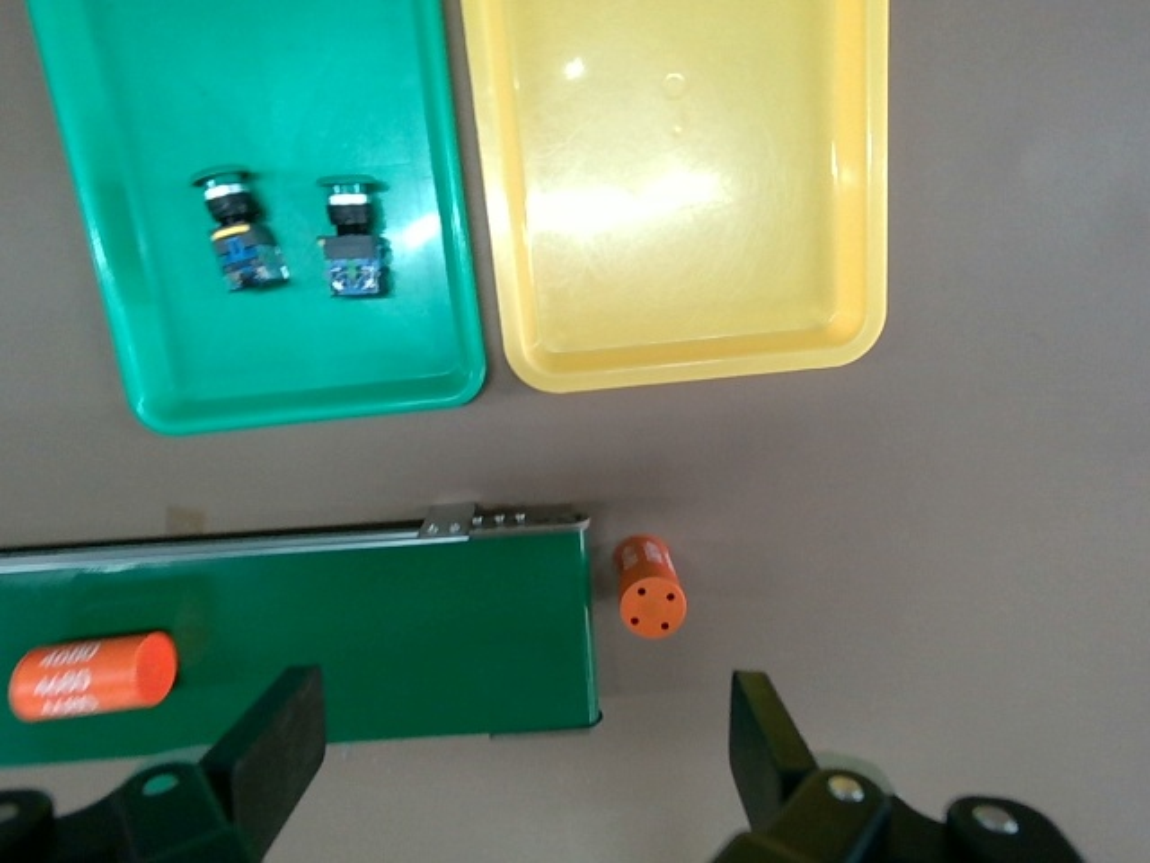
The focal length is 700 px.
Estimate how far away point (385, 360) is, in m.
0.504
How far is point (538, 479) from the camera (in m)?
0.526
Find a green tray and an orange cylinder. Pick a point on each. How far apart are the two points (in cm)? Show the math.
Green tray: pixel (300, 90), depth ≈ 46.2 cm
Orange cylinder: pixel (101, 675), depth ≈ 44.7 cm
Gap in the image plane ≈ 40.6 cm
Depth gap = 46.2 - 44.7 = 1.5 cm
Straight-line distance = √(gap in the image plane² + depth gap²) = √(40.6² + 1.5²) = 40.6 cm
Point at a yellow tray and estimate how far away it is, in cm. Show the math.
Location: (685, 151)
Edges: (487, 195), (884, 195)
Apparent span = 884 - 487 = 397 px
Actual span ≈ 26.4 cm
Distance = focal length · actual span / apparent span = 700 · 26.4 / 397 = 46.5 cm
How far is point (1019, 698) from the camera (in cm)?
57.5
